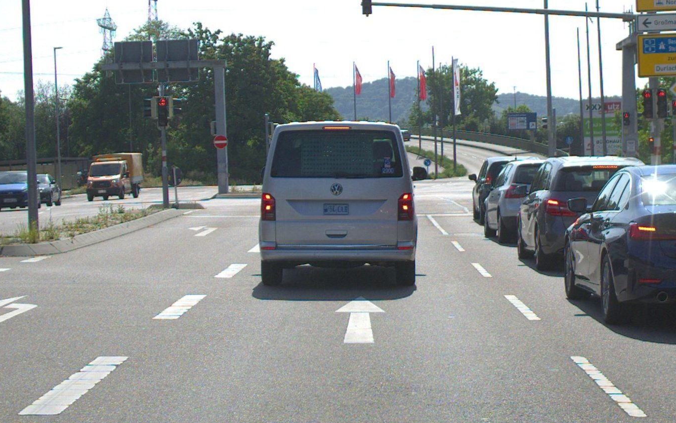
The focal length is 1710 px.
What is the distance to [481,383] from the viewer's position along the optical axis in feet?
37.8

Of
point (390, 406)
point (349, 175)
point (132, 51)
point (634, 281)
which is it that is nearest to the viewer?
point (390, 406)

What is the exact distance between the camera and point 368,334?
14710 mm

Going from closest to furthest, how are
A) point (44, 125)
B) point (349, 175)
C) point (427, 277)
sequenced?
1. point (349, 175)
2. point (427, 277)
3. point (44, 125)

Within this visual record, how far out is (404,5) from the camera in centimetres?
4819

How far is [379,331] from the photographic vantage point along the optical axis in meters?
14.9

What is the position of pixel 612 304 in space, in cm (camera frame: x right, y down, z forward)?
(254, 86, 1579)

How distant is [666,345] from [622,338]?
1.78ft

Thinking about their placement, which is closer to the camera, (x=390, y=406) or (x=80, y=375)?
(x=390, y=406)

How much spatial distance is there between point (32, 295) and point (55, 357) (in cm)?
588

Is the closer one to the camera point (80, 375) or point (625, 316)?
point (80, 375)

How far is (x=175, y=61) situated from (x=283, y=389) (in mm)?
63570

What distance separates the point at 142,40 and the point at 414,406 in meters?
65.5

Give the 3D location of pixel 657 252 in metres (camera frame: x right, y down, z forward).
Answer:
(2.77, 0.36, 14.80)

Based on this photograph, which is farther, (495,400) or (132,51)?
(132,51)

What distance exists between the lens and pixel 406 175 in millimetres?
19596

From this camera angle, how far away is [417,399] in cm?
1083

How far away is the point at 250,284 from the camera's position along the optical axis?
20605 millimetres

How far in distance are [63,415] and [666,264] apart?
21.3 ft

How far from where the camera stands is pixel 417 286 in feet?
65.8

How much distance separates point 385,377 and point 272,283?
29.9ft

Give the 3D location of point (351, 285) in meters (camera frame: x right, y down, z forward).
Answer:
(0.16, 0.89, 20.53)

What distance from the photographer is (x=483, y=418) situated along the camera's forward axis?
10.2 metres
